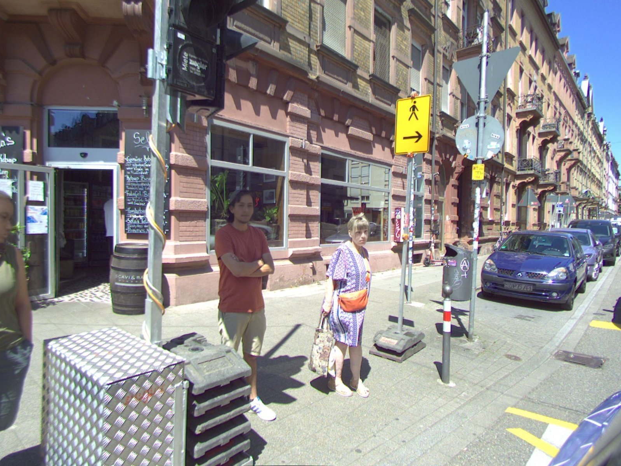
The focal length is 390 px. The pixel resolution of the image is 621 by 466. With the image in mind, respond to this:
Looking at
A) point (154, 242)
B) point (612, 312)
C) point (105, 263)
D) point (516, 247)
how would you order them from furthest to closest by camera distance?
point (516, 247) → point (612, 312) → point (154, 242) → point (105, 263)

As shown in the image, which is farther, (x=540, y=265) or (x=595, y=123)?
(x=595, y=123)

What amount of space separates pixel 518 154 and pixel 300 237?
61.7 feet

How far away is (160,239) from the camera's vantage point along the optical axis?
19.6 feet

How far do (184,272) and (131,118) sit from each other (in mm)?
4618

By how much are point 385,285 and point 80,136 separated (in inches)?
344

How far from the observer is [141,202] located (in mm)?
5871

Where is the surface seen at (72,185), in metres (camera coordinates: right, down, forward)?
(-5.66, -1.08, 8.82)

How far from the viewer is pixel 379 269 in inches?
431

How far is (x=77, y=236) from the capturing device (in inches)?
362

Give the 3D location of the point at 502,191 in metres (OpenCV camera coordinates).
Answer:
(9.84, -2.06, 20.39)

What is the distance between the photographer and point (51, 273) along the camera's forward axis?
6914 millimetres

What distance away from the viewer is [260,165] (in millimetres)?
7464

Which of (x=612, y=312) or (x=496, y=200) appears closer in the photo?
(x=612, y=312)

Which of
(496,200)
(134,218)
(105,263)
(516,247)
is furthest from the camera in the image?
(496,200)

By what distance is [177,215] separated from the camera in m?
6.14

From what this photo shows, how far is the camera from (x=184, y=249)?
620cm

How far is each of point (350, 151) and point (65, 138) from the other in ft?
24.6

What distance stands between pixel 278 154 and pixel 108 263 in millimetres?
4058

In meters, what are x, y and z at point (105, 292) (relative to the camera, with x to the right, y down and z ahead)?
(-2.85, 0.80, 5.19)

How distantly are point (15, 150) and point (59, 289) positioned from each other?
2.41 m

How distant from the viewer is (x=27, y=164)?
18.9 ft
